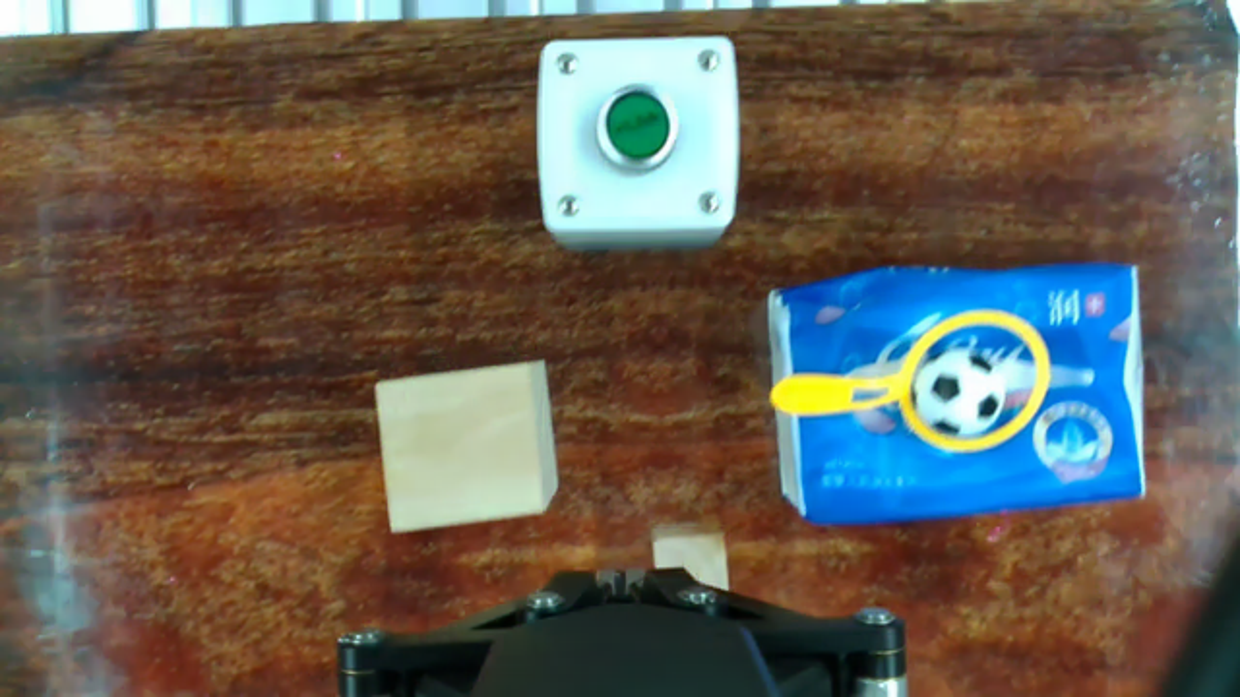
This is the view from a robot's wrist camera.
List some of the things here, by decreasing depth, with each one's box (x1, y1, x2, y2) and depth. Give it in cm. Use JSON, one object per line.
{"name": "wooden block", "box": [653, 525, 728, 591], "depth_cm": 37.9}
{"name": "blue tissue pack", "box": [767, 263, 1145, 525], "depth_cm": 36.6}
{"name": "yellow toy racket", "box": [771, 310, 1052, 453], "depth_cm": 36.2}
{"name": "small soccer ball", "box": [913, 348, 1006, 438], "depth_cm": 35.4}
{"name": "wooden block", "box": [376, 362, 558, 532], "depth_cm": 34.7}

